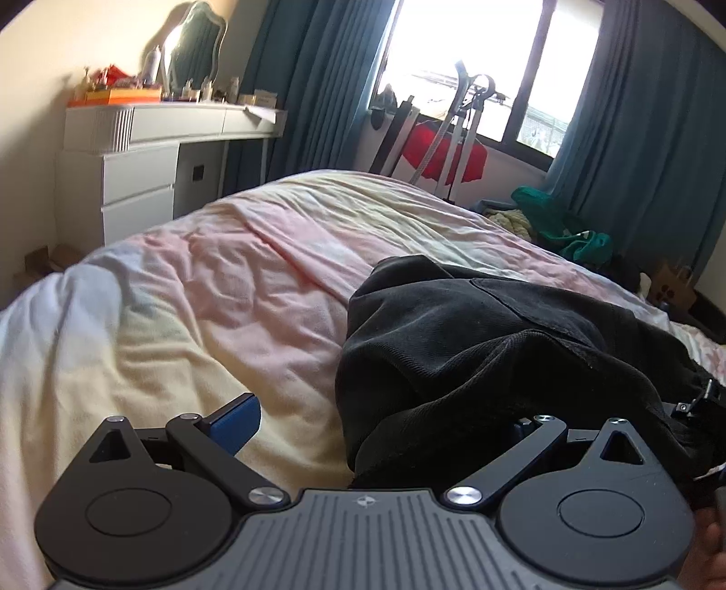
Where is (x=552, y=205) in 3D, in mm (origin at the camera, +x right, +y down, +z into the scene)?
(1044, -627, 1622)

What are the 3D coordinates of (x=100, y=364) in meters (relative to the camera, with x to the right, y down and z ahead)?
(-0.162, 0.029, 0.163)

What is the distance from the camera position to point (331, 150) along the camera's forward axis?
196.5 cm

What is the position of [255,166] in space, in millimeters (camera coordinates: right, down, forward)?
(-724, -1010, 2036)

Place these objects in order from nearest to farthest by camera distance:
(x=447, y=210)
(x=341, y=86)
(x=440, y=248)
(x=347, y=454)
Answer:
(x=347, y=454) < (x=440, y=248) < (x=447, y=210) < (x=341, y=86)

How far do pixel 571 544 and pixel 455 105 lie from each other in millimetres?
1620

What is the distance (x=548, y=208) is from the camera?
5.270 ft

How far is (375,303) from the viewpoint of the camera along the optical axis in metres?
0.24

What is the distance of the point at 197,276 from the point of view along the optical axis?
0.910 feet

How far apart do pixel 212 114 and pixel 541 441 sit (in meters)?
1.64

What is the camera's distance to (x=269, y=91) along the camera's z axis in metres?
1.86

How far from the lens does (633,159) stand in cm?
141.1

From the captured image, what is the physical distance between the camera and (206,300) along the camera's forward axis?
0.26 metres

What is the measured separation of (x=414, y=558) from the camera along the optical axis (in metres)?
0.05

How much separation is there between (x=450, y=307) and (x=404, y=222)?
0.43m

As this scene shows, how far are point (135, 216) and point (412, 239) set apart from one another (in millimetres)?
1133

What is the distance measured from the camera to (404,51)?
175.4 cm

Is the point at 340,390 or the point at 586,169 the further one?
the point at 586,169

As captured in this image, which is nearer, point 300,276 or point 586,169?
point 300,276

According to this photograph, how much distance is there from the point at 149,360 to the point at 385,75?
7.727 feet

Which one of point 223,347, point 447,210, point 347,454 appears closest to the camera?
point 347,454

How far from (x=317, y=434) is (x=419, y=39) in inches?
96.90
